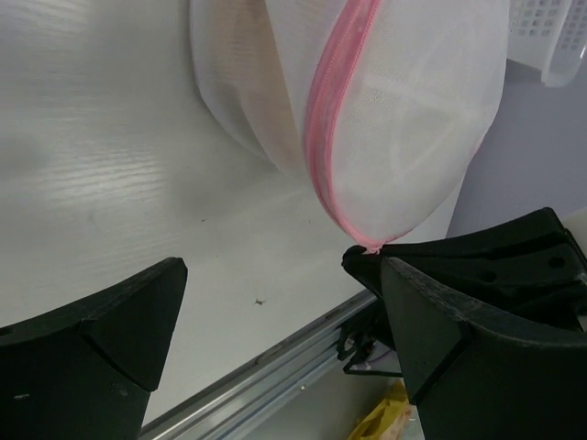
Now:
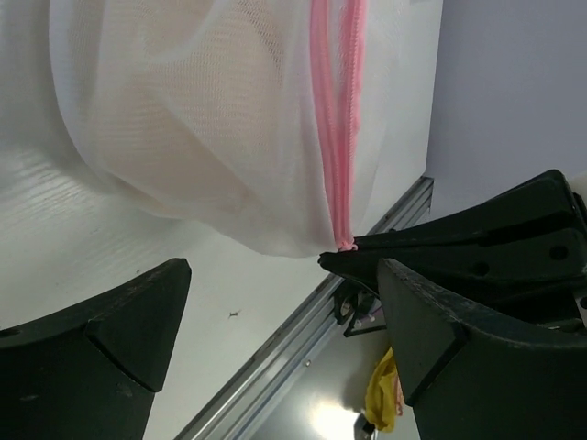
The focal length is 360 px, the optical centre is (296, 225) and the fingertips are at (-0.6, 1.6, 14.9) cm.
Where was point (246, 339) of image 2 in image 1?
[260, 334]
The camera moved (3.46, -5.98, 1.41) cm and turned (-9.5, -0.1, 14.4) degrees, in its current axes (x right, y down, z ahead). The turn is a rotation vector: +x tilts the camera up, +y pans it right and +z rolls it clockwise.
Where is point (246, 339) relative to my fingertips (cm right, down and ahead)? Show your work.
Same point in image 1: (260, 334)
Lens distortion: small
With the camera's turn undone = (260, 334) rotated by (9.5, 0.1, -14.4) degrees = (282, 277)
Disparity in y = 277 − 339 = -62 px
Pixels from centre = 277 − 225 = 52 px
Depth = (focal length × move down − pixels from centre × move ahead) / disparity = (360 × (-5.98) − 52 × 1.41) / (-62) = (-2152.8 − 73.32) / (-62) = -2226.12 / (-62) = 35.9 cm
Right of the camera = (x − centre x) × depth / focal length = (246 − 296) × 35.9 / 360 = -5.0 cm
Down from the camera = (y − centre y) × depth / focal length = (339 − 225) × 35.9 / 360 = 11.4 cm
Offset = (right, down, depth) − fingertips = (-5.0, 11.4, 35.9) − (-0.6, 1.6, 14.9) = (-4.4, 9.8, 21.0) cm
Between the fingers? no
